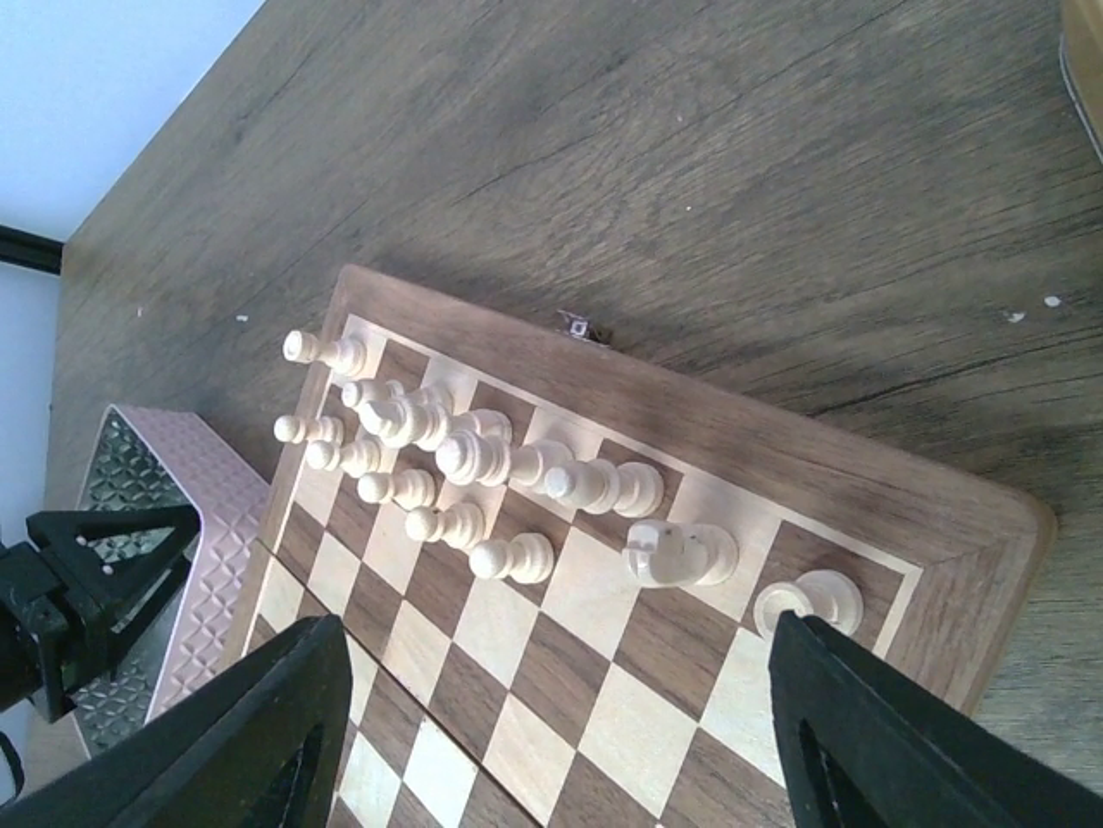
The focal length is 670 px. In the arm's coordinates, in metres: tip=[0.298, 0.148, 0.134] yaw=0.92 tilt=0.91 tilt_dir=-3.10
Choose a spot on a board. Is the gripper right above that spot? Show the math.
Board: at (583, 697)
Spot straight below the gripper: (751, 624)
Error right in the picture ≈ -0.067 m
Error up in the picture ≈ -0.027 m
Picture right, in the arm's axes = (cos(yaw), sin(yaw)) = (cos(0.92), sin(0.92)) = (0.606, 0.796)
Picture up, in the arm's axes = (-sin(yaw), cos(yaw)) = (-0.796, 0.606)
Move = error right · picture right + error up · picture up = -0.067 · (0.606, 0.796) + (-0.027) · (-0.796, 0.606) = (-0.019, -0.070) m
Target = tip + move = (0.298, 0.148) + (-0.019, -0.070) = (0.279, 0.078) m
Distance to move = √((-0.019)² + (-0.070)²) = 0.073 m
Lined up (within 0.02 m)? 0.073 ≥ 0.02, so no
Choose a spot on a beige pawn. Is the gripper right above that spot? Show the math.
Beige pawn: at (411, 487)
Spot straight below the gripper: (751, 624)
Error right in the picture ≈ -0.137 m
Error up in the picture ≈ 0.039 m
Picture right, in the arm's axes = (cos(yaw), sin(yaw)) = (cos(0.92), sin(0.92)) = (0.606, 0.796)
Picture up, in the arm's axes = (-sin(yaw), cos(yaw)) = (-0.796, 0.606)
Move = error right · picture right + error up · picture up = -0.137 · (0.606, 0.796) + 0.039 · (-0.796, 0.606) = (-0.114, -0.085) m
Target = tip + move = (0.298, 0.148) + (-0.114, -0.085) = (0.184, 0.063) m
Distance to move = √((-0.114)² + (-0.085)²) = 0.142 m
Lined up (within 0.02 m)? 0.142 ≥ 0.02, so no
